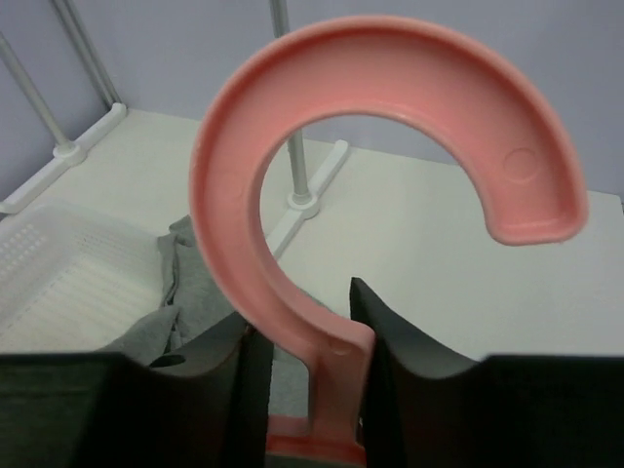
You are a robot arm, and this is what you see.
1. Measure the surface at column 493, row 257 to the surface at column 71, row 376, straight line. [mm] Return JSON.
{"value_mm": 668}
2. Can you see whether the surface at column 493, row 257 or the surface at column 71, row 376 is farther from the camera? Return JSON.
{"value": "surface at column 493, row 257"}
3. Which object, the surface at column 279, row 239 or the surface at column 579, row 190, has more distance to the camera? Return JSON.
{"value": "surface at column 279, row 239"}
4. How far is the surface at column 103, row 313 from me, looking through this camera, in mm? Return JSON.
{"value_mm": 584}
